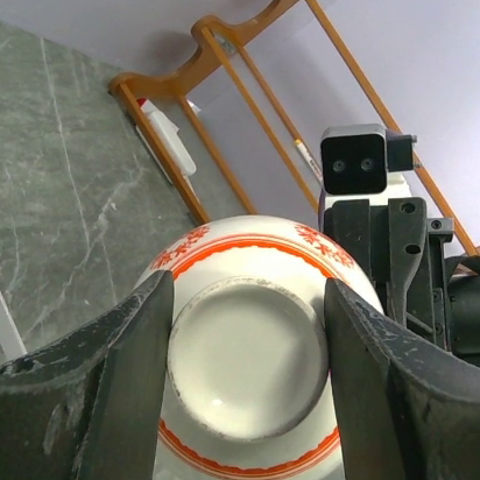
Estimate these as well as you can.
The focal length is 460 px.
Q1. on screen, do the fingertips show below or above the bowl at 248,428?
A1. In the photo, the fingertips are above the bowl at 248,428.

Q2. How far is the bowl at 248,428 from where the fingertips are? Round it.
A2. Around 4 centimeters to the bowl at 248,428.

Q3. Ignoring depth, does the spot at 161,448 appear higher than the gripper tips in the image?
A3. No.

